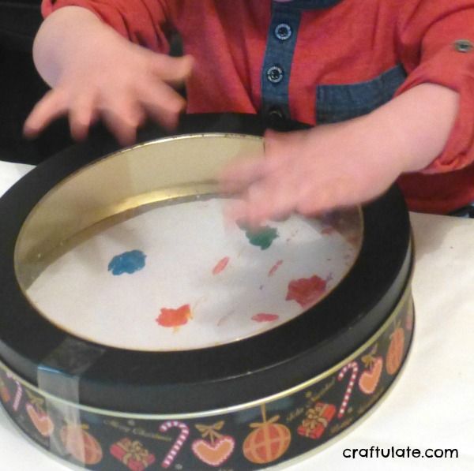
<question>Measure the straight-line distance from the gold rim of tin seen at 132,211 to the blue button placket seen at 279,59. Use inches.</question>
<answer>4.7</answer>
<question>distance from camera to the blue button placket seen at 279,59 (inches)?</question>
<answer>26.3</answer>
<question>In this picture, how far from the camera is the gold rim of tin seen at 132,211 (inches)?</question>
<answer>25.4</answer>
<question>Estimate the physical length of the gold rim of tin seen at 132,211 from the picture. Use inches.</question>
<answer>7.5</answer>
